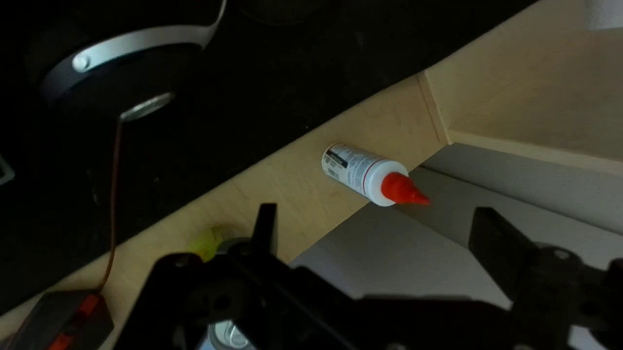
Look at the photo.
**Question:** Planning a pinch grasp on the bottle located at <373, 174>: how wide is it?
**Answer:** Approximately 38 millimetres.

**Question:** The bottle located at <373, 174> and the wooden board located at <386, 125>: which of them is farther from the lens?
**Answer:** The farther one is the wooden board.

**Question:** camera to the red pointed cap located at <399, 190> distance pls
**Answer:** 282 millimetres, roughly.

**Question:** width of the red pointed cap located at <399, 190>?
**Answer:** Approximately 20 millimetres.

**Question:** Tell me the actual length of the red pointed cap located at <399, 190>.
**Answer:** 41 millimetres, roughly.

